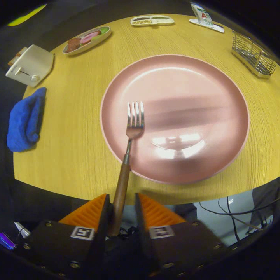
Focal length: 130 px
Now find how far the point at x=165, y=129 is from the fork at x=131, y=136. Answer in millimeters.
47 millimeters

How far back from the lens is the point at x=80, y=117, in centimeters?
22.9 centimeters

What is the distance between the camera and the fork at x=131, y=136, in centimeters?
17.2 centimeters

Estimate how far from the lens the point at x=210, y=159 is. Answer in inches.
5.7 inches

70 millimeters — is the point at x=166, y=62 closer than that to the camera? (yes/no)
No

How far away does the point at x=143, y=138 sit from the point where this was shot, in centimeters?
17.7 centimeters

